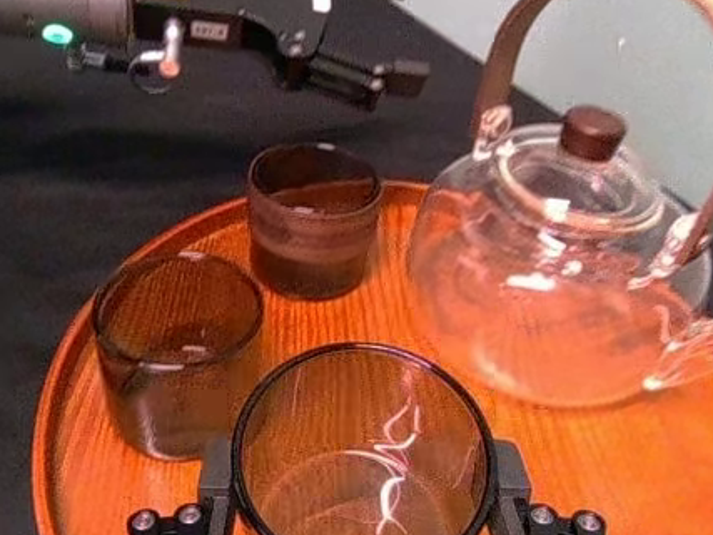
depth from camera for the spot at pixel 433,14
Answer in centimeters. Answer in JSON.

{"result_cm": 74.4}

I want to know how far the spot at pixel 91,403 is from the spot at pixel 294,492. Answer in centimeters. Answer in JSON.

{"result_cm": 13.2}

How far is the spot at pixel 476,131 from me, looking through this camera? Answer in centimeters. Answer in JSON.

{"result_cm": 33.4}

Checking: how far is the spot at pixel 323,224 from my camera right now? Answer in centimeters. Answer in JSON.

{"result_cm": 32.0}

